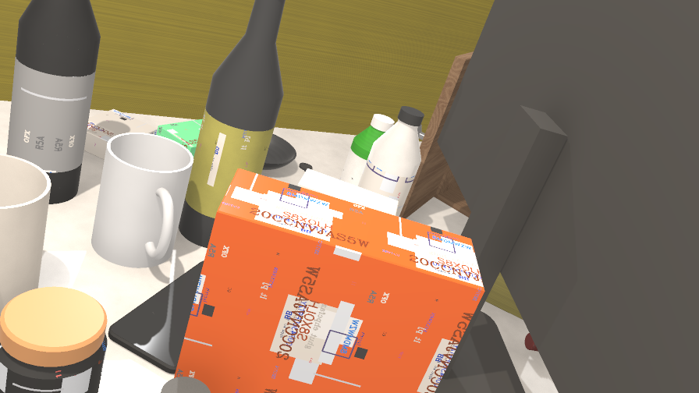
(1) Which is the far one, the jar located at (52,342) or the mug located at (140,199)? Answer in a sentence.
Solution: Looking at the jar located at (52,342) and the mug located at (140,199), the one further back is the mug.
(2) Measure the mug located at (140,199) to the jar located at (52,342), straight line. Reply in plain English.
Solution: Straight-line distance, the mug located at (140,199) to the jar located at (52,342): 27.6 cm.
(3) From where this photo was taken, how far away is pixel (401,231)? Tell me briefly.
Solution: The scene depth at pixel (401,231) is 41.6 cm.
